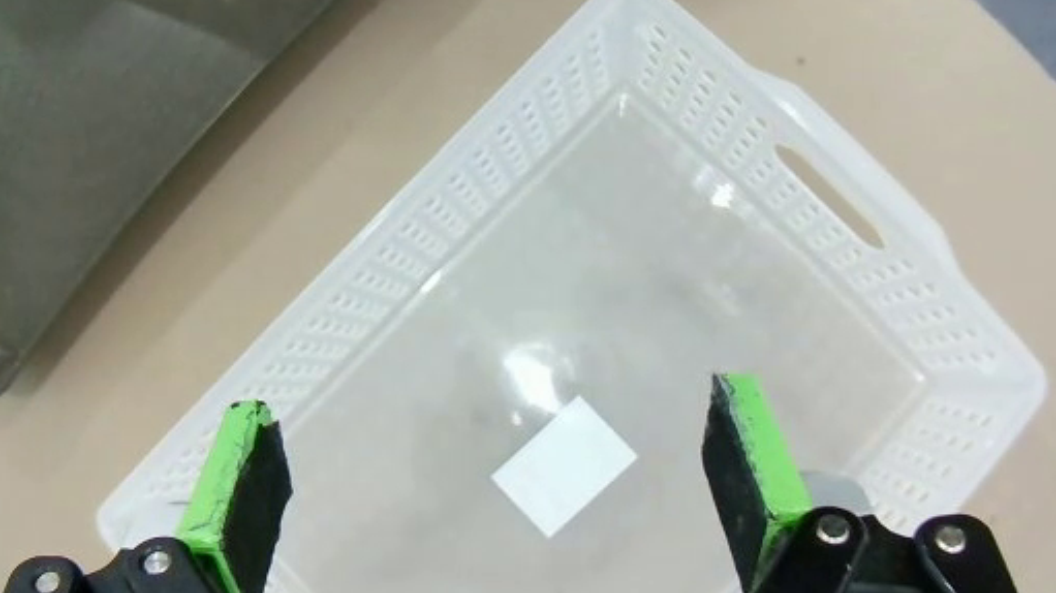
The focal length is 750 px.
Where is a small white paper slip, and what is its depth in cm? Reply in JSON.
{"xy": [575, 455], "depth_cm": 29.9}
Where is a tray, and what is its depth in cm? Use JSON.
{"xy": [488, 377], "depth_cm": 30.9}
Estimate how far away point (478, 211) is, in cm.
30.3
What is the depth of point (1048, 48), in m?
1.129
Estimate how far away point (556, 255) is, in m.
0.311
